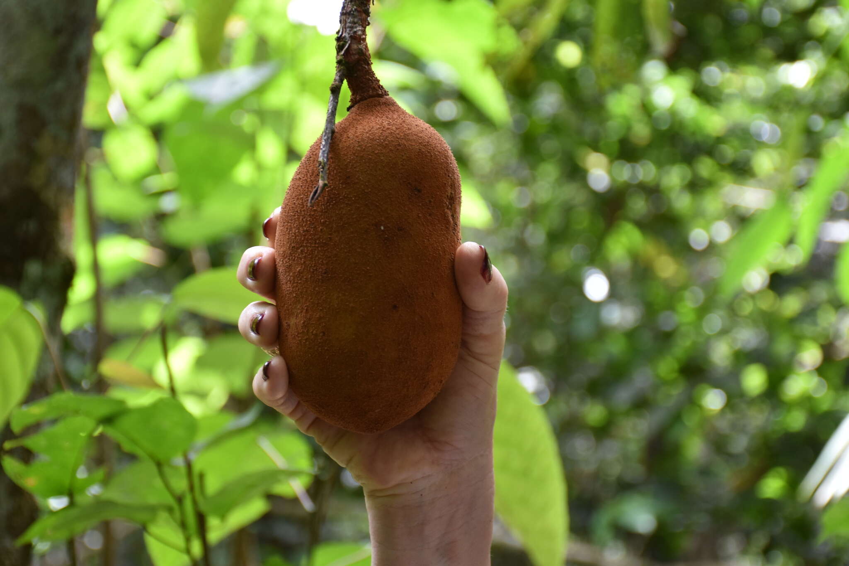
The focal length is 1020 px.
So how far away from us is the green leaf near (86,518) in this picture? No need to be exact. Write numbers in words. Answer: fifty-eight centimetres
I'm about to grab the large brown fuzzy fruit. How wide is it? No need to be exact. Write numbers in words. Answer: eight centimetres
Tell me the actual length of the large brown fuzzy fruit. No need to be exact. Write numbers in words. Answer: sixteen centimetres
Let me know the depth of the large brown fuzzy fruit. No need to be exact. Write numbers in words. Answer: forty-seven centimetres
